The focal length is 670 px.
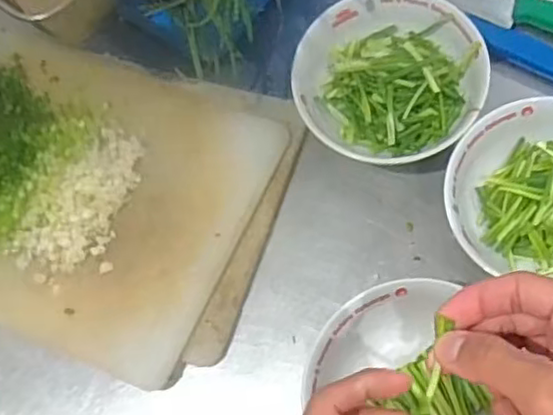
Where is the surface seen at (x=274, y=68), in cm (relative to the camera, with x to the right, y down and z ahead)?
(0.0, -12.1, 59.7)

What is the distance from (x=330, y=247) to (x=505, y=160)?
0.154m

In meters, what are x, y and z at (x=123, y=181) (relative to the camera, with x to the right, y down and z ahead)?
(-0.118, -0.020, 0.555)

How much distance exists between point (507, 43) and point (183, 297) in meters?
0.337

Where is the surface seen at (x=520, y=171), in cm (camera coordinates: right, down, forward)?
(18.7, -2.8, 49.5)

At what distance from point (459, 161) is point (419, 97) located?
72 mm

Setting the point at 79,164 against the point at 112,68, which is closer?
the point at 79,164

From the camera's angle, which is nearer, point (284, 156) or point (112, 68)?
point (284, 156)

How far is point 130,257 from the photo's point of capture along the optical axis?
537 millimetres

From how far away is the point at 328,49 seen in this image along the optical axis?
1.809 feet

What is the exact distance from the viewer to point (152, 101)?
0.590m

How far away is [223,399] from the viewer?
19.88 inches

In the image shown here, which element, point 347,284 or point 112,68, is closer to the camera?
point 347,284

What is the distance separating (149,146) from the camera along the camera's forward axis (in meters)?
0.570

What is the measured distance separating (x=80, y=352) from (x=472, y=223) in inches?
12.21

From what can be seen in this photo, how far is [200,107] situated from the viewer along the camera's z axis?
584 mm

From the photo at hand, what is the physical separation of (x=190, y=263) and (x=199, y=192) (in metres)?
0.059

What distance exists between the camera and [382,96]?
53.0 cm

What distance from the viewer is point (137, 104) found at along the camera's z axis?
23.24 inches

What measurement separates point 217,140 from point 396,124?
5.83 inches

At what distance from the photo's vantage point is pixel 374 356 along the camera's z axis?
1.550 ft
